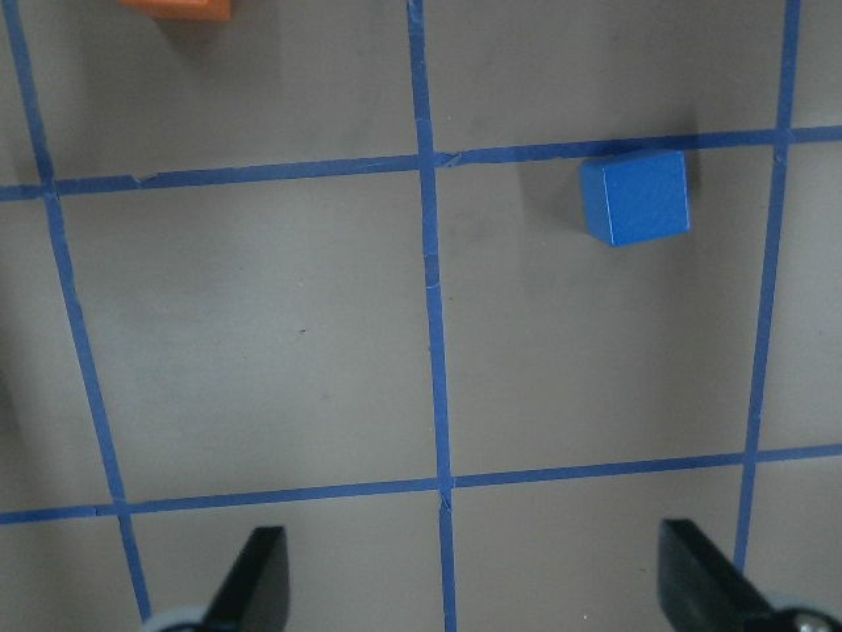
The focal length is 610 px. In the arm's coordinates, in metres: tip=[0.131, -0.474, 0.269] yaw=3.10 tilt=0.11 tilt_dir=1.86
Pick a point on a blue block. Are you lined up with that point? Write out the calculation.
Blue block: pixel (636, 198)
Spot straight below the gripper: (426, 313)
Offset right in the picture ≈ 0.124 m
Offset up in the picture ≈ 0.078 m
Picture right, in the arm's axes = (cos(yaw), sin(yaw)) = (cos(3.10), sin(3.10)) = (-0.999, 0.042)
Picture up, in the arm's axes = (-sin(yaw), cos(yaw)) = (-0.042, -0.999)
Move = offset right × picture right + offset up × picture up = 0.124 × (-0.999, 0.042) + 0.078 × (-0.042, -0.999) = (-0.127, -0.073) m
New position = tip + move = (0.131, -0.474) + (-0.127, -0.073) = (0.004, -0.547) m
Length of the move = √((-0.127)² + (-0.073)²) = 0.146 m
Lined up (within 0.02 m)? 0.146 ≥ 0.02, so no
